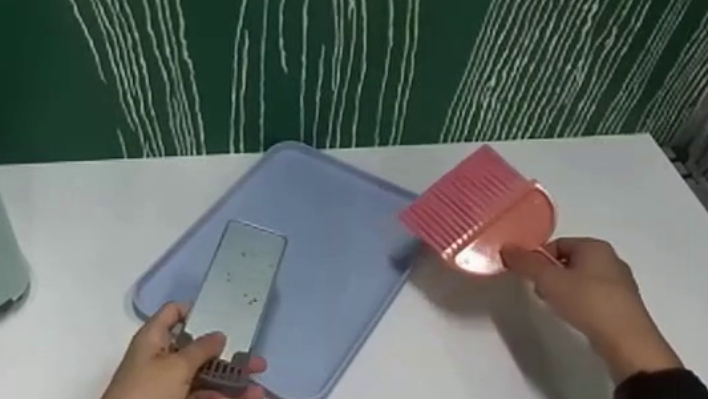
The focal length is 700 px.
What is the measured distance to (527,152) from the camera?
905mm

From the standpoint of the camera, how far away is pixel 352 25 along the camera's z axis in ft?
2.48

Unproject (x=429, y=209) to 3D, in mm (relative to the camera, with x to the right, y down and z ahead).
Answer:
(70, 11, 706)

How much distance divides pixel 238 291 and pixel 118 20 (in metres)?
0.30

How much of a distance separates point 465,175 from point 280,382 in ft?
0.90

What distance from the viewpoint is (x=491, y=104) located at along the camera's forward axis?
0.88 meters

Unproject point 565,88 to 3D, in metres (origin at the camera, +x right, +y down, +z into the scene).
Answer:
(0.241, -0.128, 0.894)

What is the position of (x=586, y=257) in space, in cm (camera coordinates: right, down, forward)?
(18.8, 4.9, 62.6)

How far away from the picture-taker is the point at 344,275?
2.381 feet

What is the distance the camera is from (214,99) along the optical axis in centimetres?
78.5

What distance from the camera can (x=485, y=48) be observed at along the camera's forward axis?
0.82 m

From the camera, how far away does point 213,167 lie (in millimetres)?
826

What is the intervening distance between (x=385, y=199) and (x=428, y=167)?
0.285ft

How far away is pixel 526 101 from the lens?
35.31 inches

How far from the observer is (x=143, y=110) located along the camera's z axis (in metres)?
0.77
